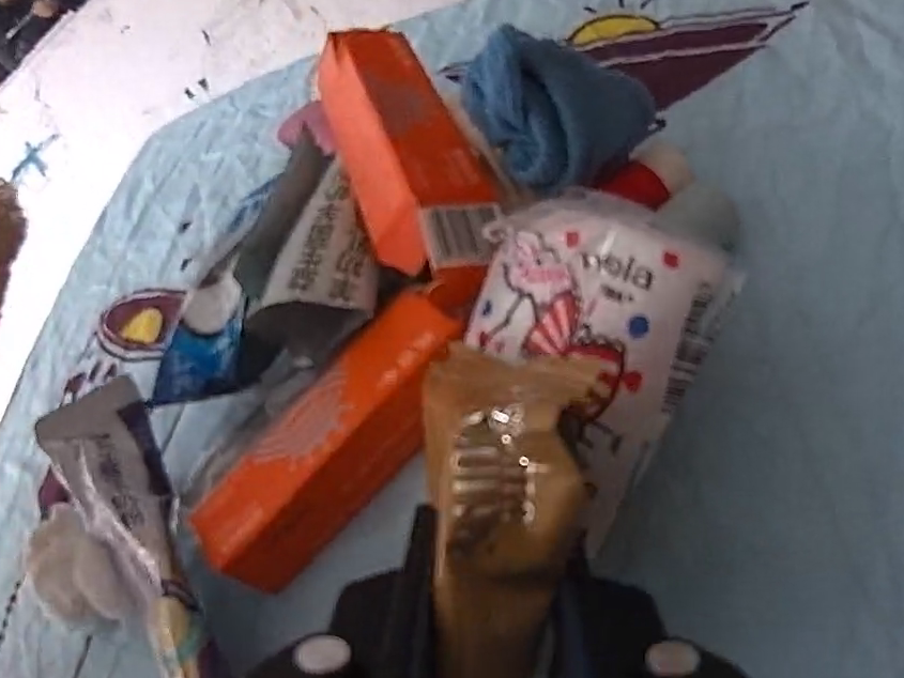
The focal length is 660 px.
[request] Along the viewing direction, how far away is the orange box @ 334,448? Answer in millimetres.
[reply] Approximately 162 millimetres
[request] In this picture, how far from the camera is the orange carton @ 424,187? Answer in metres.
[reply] Approximately 0.16 metres
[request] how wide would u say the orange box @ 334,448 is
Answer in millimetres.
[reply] Approximately 33 millimetres
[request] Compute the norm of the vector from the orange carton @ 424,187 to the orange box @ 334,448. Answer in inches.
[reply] Approximately 3 inches
